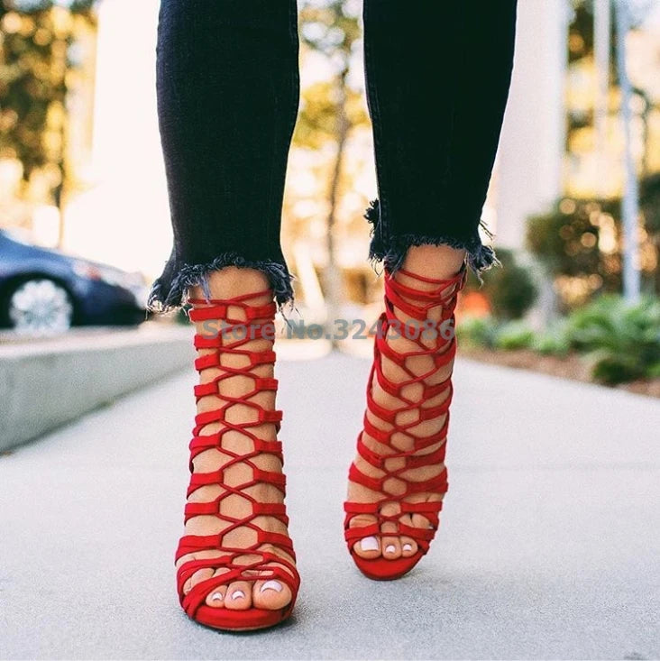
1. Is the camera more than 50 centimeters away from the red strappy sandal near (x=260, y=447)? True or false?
true
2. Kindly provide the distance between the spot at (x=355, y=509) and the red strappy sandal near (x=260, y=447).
I'd say 9.8 centimeters.
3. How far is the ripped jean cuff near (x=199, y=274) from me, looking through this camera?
Around 93.5 centimeters.
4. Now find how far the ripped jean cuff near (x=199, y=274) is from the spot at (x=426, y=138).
approx 20.8 centimeters
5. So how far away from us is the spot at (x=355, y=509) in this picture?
Depth: 96.4 centimeters.
